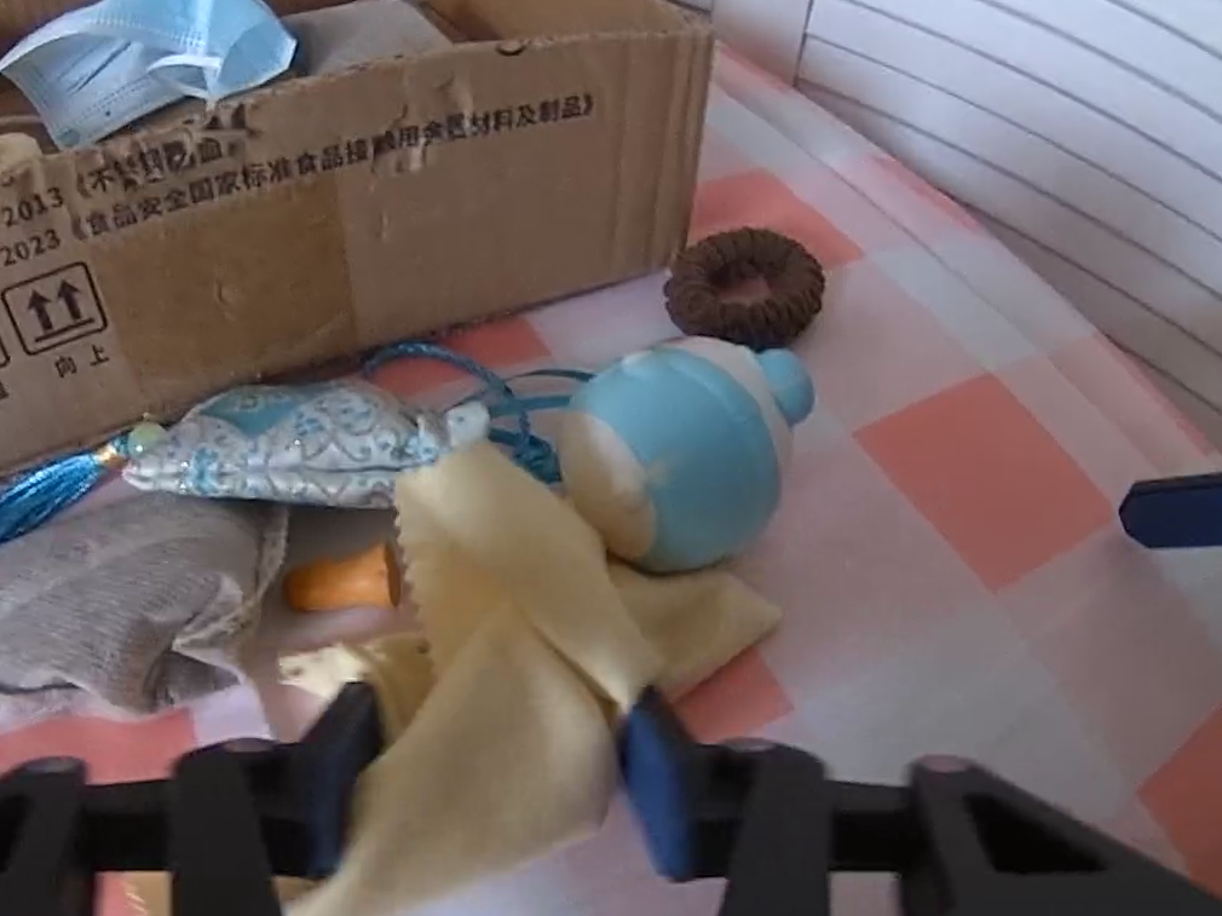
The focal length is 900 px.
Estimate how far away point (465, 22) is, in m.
0.34
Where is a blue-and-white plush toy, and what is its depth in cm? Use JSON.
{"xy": [668, 466], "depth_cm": 16.0}
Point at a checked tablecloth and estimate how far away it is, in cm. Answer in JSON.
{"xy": [973, 466], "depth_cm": 20.7}
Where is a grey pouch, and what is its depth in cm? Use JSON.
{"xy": [88, 597], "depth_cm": 15.5}
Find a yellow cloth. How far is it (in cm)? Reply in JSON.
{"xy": [512, 646], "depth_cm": 13.8}
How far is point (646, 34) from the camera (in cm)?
18.8
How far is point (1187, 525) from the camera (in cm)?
16.8
